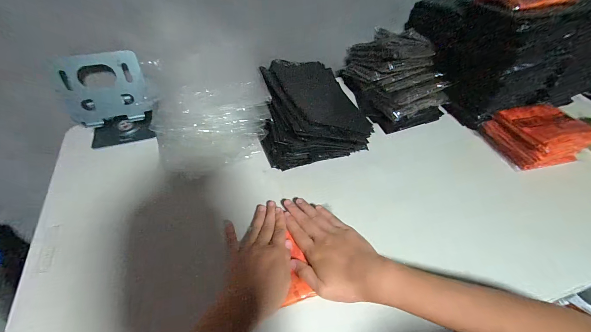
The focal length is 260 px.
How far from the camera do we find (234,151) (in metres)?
0.517

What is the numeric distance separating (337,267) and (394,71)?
0.438m

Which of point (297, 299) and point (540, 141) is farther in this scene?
point (540, 141)

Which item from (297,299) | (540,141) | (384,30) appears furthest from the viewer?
(384,30)

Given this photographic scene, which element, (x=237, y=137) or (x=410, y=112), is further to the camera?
(x=410, y=112)

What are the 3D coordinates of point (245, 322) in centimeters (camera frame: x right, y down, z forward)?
(-6.8, 21.0, 34.8)

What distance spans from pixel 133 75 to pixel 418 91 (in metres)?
0.573

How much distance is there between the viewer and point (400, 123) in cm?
57.5

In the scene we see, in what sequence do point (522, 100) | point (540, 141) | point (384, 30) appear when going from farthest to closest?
point (384, 30) → point (522, 100) → point (540, 141)

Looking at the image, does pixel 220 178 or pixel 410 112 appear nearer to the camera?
pixel 220 178

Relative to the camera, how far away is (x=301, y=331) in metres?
0.362

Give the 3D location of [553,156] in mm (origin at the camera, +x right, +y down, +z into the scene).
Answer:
(474, -17, 476)

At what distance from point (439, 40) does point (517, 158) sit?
1.017 feet

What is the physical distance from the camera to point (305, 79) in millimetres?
591

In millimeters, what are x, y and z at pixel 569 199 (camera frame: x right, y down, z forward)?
(692, 85, 654)

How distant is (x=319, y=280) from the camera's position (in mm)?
353

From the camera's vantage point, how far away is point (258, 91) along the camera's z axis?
0.518 meters

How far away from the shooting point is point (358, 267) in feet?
1.100

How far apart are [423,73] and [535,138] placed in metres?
0.244

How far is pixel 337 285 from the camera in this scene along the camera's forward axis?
1.119ft

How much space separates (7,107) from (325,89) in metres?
0.933

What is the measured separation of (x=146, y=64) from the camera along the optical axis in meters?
0.508

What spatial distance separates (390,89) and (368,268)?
39.8cm
